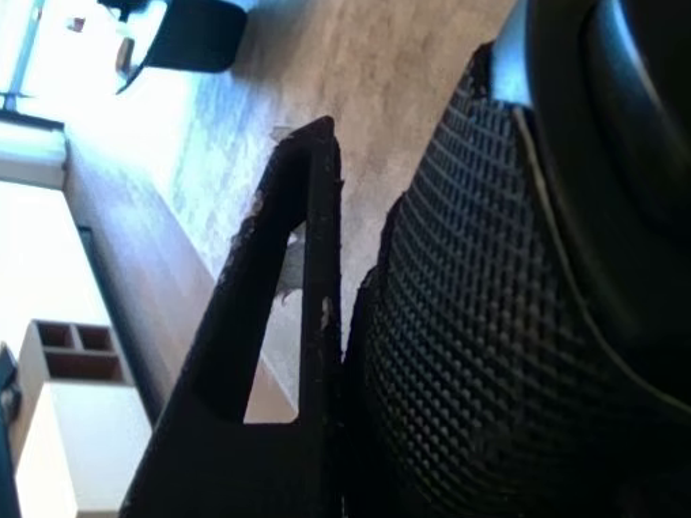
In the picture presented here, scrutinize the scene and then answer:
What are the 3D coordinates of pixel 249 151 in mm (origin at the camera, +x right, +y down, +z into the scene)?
(-306, -347, 2766)

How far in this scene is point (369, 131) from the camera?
222.7 cm

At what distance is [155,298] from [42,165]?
1.70 meters

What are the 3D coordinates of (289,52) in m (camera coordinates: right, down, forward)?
(-0.174, -0.636, 2.640)

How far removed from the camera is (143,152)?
142.62 inches

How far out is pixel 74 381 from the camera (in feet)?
9.36

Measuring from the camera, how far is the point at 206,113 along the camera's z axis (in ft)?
10.25

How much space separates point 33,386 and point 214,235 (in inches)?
30.72

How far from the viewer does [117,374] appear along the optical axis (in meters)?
2.99

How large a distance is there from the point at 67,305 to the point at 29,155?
5.296 ft

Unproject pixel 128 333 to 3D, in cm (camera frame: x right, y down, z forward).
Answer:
(-85.9, 28.7, 350.1)

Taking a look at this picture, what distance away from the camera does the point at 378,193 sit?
211.2cm

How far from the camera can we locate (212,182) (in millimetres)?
3001

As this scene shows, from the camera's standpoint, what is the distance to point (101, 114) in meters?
4.22

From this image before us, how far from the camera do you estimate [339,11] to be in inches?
95.07
